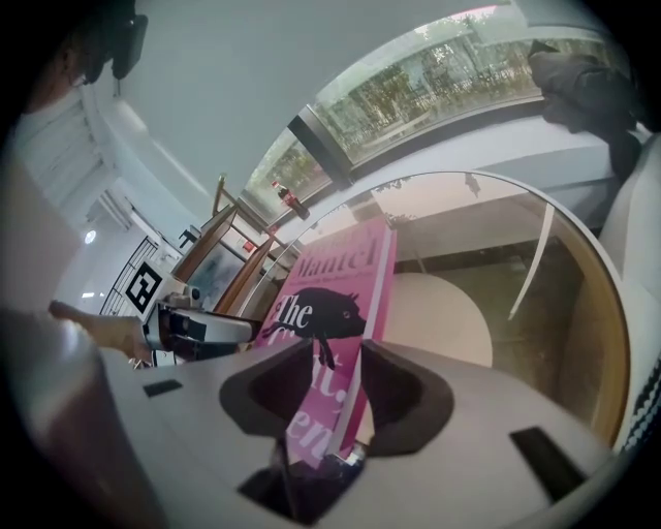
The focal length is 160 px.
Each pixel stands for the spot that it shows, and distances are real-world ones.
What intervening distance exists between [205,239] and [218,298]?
0.69 meters

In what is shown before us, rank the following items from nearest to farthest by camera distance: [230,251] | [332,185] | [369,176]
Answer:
[369,176] < [332,185] < [230,251]

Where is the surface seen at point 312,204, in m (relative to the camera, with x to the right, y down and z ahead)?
(-0.142, -0.353, 0.878)

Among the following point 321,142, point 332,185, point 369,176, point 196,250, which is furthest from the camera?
point 332,185

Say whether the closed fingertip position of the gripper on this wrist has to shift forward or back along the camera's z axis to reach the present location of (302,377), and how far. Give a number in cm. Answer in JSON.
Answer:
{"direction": "back", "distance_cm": 2.6}

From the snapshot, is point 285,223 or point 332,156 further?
point 285,223

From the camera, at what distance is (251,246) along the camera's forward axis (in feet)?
3.65

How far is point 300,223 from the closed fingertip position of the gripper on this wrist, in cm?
78.4

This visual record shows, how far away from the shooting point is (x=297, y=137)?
534 mm

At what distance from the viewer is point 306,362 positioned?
0.09 m

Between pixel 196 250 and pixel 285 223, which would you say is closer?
pixel 196 250

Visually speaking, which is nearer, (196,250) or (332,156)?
(196,250)

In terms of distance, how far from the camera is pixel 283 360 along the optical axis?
0.07 m

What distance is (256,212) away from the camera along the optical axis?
47.49 inches

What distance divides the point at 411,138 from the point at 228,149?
0.86 metres

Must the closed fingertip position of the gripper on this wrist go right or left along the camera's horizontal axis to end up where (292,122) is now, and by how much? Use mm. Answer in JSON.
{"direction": "left", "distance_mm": 167}

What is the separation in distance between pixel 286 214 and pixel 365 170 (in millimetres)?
636

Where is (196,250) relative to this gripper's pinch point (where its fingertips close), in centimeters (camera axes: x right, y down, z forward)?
(-50.3, -10.1, 34.9)

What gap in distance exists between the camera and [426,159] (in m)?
0.42

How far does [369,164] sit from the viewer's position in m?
0.60

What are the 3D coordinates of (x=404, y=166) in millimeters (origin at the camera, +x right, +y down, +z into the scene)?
(244, -350, 482)

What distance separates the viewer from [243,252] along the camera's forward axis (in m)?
1.12

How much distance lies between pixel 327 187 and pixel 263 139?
0.38 meters

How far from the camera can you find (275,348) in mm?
77

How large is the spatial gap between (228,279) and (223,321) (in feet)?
3.71

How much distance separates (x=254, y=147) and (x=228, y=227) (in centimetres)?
43.5

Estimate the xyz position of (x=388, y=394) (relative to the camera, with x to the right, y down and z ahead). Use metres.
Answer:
(0.029, 0.073, 0.070)
